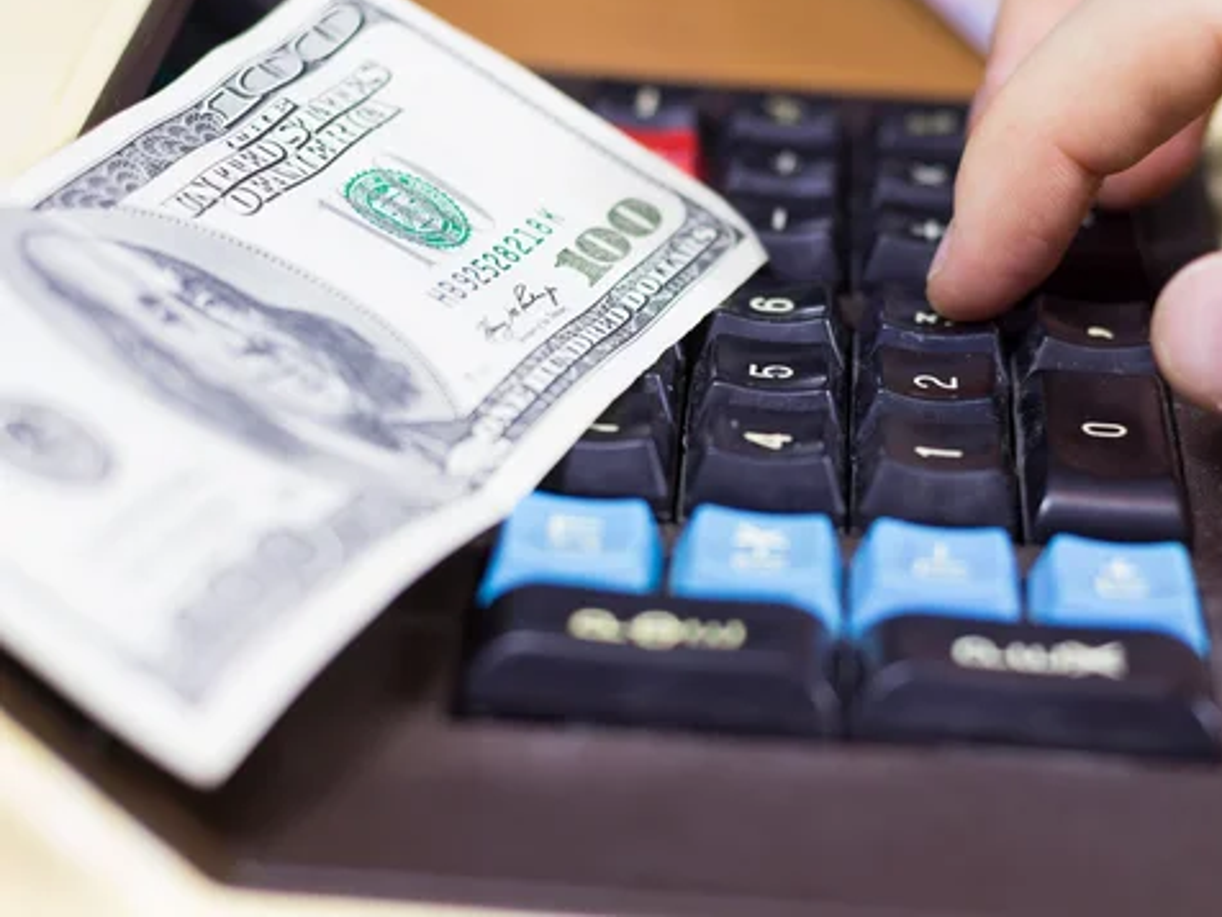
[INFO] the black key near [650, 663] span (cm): 3.7
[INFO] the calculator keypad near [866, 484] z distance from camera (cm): 29.7
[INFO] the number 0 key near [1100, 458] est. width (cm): 1.9
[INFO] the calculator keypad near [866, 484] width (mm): 71
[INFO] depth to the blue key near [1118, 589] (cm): 28.4
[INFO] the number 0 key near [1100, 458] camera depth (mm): 301
